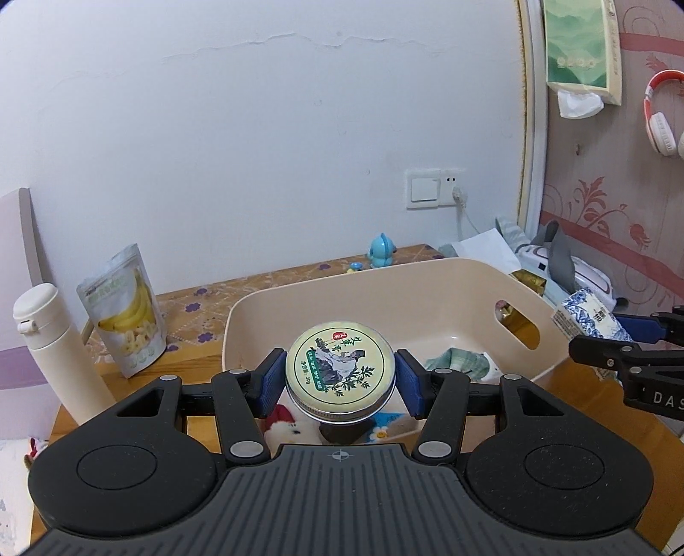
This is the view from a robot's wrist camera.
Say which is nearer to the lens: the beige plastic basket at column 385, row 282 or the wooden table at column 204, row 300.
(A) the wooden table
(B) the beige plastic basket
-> (B) the beige plastic basket
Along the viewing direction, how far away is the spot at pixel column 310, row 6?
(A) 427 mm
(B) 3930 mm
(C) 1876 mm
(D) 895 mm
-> (A) 427 mm
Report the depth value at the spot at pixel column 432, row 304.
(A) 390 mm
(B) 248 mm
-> (A) 390 mm
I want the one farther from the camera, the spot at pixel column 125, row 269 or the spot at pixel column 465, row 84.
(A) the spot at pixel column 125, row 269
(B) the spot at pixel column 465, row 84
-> (B) the spot at pixel column 465, row 84
